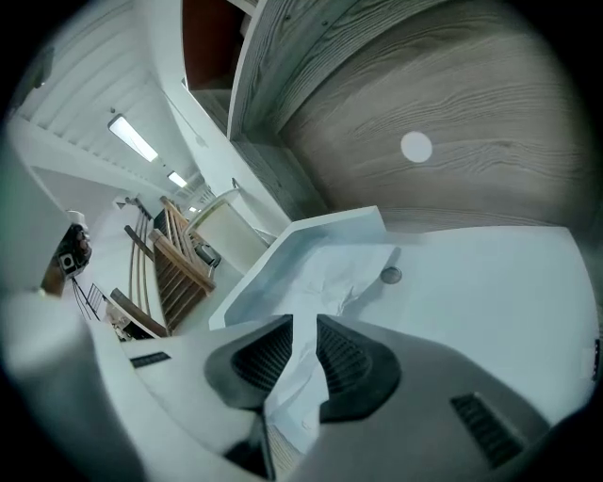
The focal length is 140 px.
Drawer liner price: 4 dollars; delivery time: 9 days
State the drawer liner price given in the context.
4 dollars
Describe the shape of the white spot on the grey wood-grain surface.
The white spot is round.
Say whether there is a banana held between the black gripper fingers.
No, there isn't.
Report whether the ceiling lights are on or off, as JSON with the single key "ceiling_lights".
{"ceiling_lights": "on"}
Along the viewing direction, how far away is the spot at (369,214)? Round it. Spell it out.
twenty centimetres
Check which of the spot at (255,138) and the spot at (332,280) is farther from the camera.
the spot at (255,138)
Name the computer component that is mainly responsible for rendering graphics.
The GPU (graphics processing unit)
